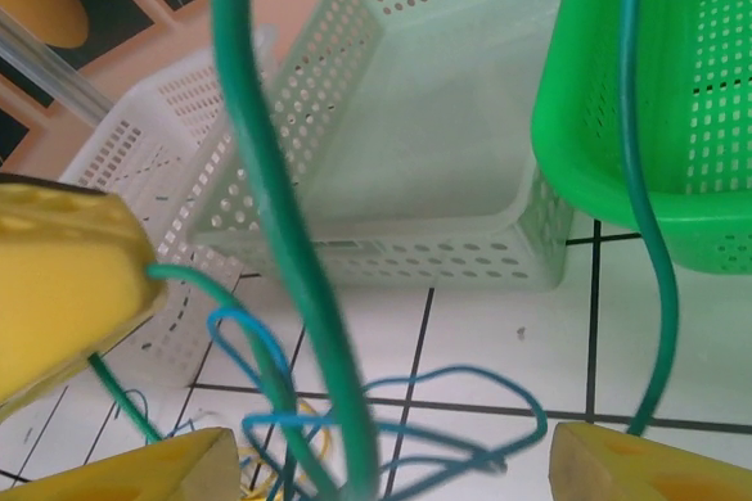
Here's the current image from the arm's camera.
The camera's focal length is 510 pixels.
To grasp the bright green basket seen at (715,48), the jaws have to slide right.
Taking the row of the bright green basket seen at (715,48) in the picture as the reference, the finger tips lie below it.
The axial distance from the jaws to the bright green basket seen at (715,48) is 0.264 m.
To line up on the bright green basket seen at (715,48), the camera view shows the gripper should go up.
